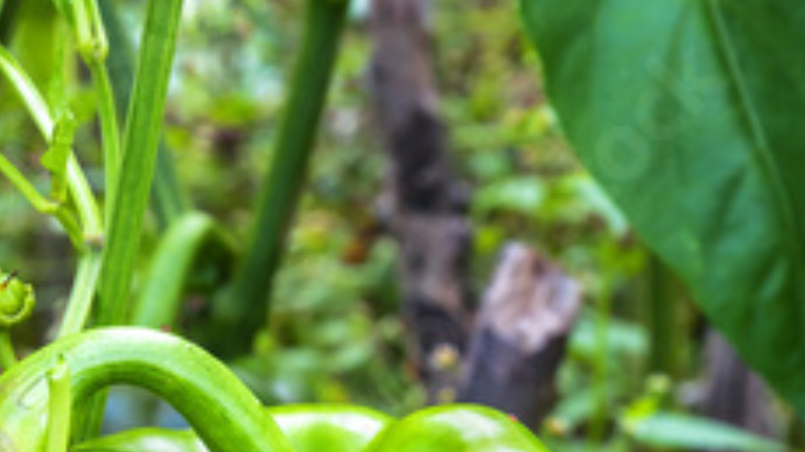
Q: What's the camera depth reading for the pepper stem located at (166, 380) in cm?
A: 36.6 cm.
